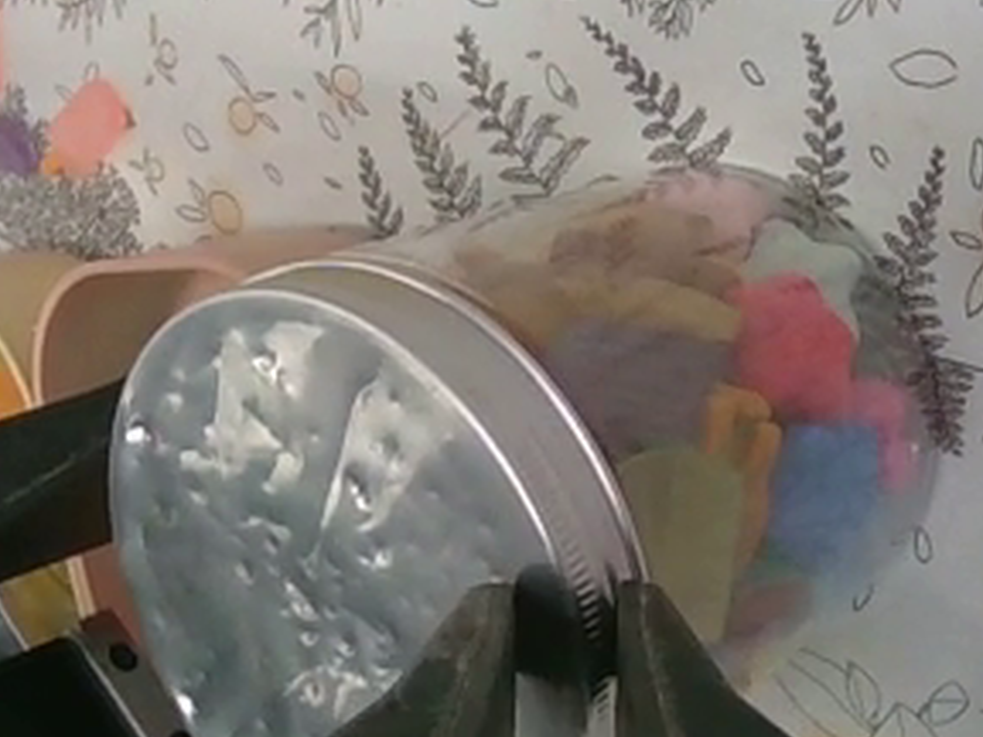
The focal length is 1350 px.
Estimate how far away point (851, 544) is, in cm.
20.6
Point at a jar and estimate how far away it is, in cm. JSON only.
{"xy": [588, 390], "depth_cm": 15.6}
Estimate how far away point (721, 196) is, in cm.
21.3
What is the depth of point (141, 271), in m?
0.26
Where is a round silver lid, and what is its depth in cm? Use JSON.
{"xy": [346, 452], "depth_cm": 15.7}
